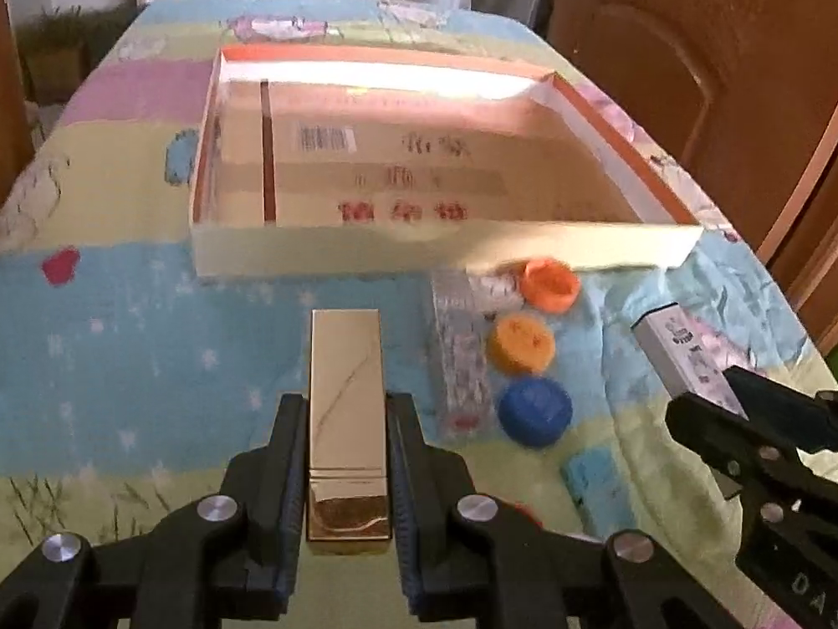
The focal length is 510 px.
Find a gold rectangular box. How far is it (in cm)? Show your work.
Location: (347, 403)
Endpoints: (309, 426), (385, 426)
Size in the image = 385 - 309 = 76 px
Real size: about 1.7 cm
Distance = focal length * real size / size in the image = 510 * 1.7 / 76 = 11.4 cm
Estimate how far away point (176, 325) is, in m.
0.214
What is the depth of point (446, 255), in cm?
24.8
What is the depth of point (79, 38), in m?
1.588
